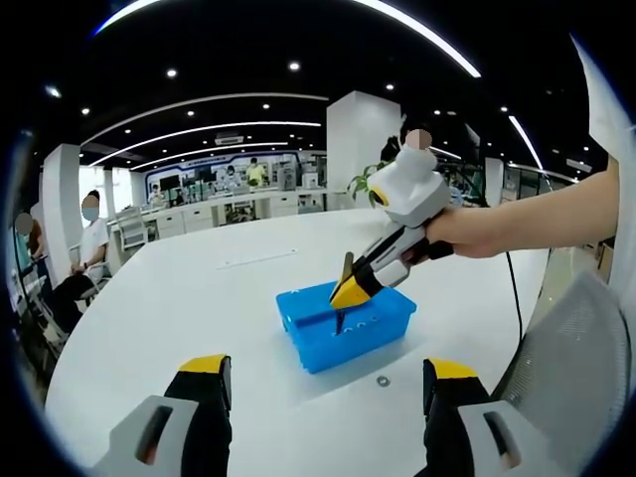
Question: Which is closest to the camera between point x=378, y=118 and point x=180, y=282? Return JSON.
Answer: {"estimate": "point x=180, y=282"}

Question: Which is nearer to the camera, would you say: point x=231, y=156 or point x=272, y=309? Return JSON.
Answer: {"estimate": "point x=272, y=309"}

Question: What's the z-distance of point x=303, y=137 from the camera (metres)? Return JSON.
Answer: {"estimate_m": 4.76}

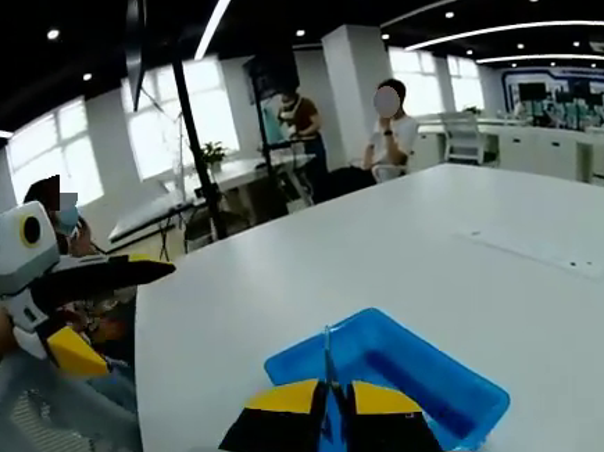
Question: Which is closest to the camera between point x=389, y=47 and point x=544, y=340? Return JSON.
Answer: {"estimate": "point x=544, y=340"}

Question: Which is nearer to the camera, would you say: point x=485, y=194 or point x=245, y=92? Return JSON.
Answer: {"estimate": "point x=485, y=194"}

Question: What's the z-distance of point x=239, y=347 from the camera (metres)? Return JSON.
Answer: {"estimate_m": 0.34}

